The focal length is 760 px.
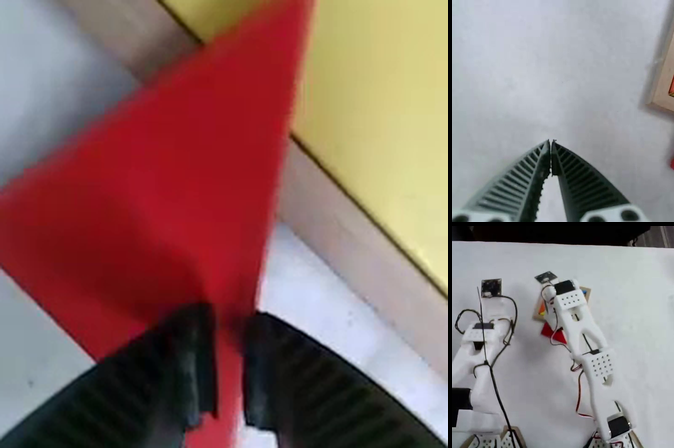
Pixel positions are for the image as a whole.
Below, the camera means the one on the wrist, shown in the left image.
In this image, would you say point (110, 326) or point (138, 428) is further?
point (110, 326)

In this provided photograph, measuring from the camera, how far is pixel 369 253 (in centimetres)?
12.9

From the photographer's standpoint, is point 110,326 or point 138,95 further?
point 110,326

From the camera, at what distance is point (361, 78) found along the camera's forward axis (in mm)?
114

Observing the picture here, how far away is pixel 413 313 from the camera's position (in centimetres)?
13.3

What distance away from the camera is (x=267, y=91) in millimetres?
111

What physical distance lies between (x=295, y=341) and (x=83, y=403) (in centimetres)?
3.4

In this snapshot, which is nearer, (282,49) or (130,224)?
(282,49)

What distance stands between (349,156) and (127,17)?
0.132 ft

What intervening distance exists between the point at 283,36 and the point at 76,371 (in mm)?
77

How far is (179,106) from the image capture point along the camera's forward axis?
11.5cm

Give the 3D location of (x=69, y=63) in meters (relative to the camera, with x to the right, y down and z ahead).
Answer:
(-0.024, -0.025, 0.120)

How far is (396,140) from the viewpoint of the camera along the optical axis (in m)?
0.118

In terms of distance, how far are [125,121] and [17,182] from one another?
0.078 feet

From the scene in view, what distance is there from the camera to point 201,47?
0.114 m

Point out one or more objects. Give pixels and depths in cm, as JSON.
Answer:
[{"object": "red triangle", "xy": [147, 214], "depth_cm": 12.7}]

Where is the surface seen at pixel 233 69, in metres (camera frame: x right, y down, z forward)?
(0.001, -0.022, 0.110)

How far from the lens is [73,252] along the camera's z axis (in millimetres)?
132
